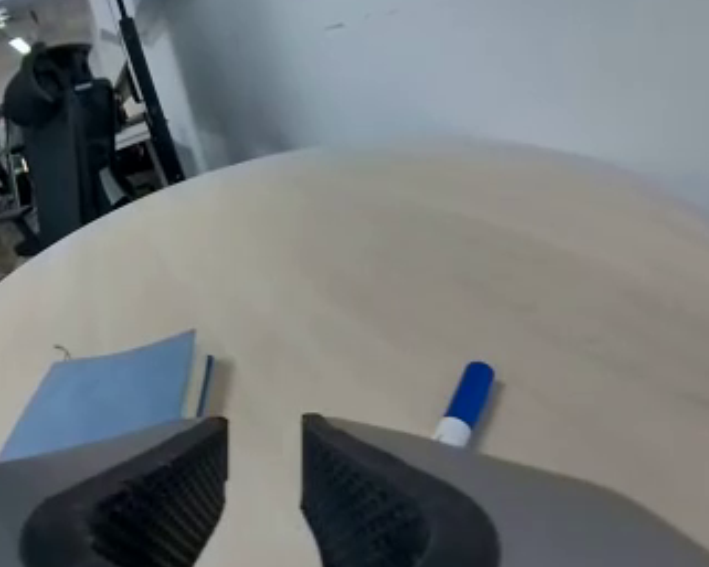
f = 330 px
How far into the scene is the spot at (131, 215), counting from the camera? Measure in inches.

20.2 in

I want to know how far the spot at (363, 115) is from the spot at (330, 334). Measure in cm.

76.9 cm

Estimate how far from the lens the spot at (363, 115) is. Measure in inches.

33.2 in

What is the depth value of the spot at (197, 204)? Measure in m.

0.505 m

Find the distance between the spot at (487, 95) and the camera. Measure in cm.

57.8 cm

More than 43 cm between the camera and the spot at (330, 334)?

no

